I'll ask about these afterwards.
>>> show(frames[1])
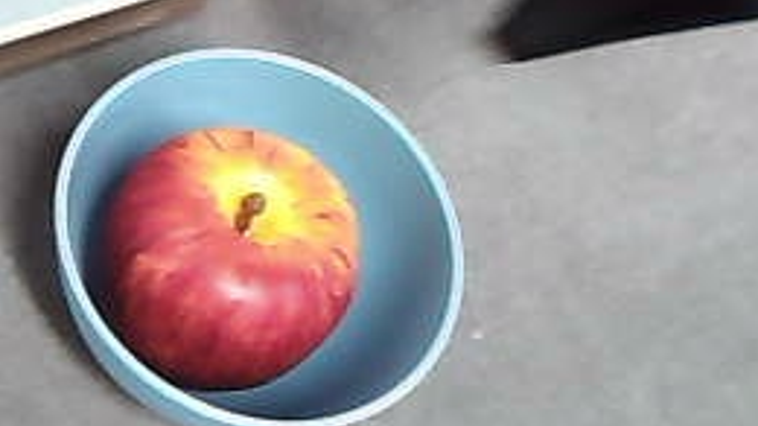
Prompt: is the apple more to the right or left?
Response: left

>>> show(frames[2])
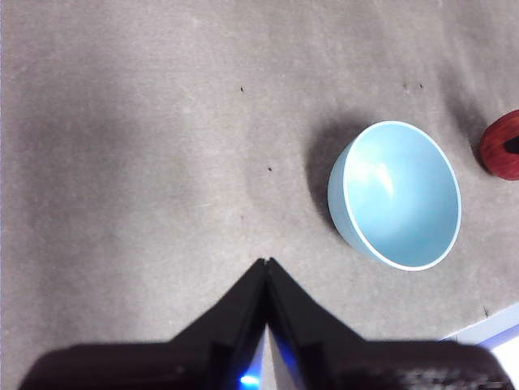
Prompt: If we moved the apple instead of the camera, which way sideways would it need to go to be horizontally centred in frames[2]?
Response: left

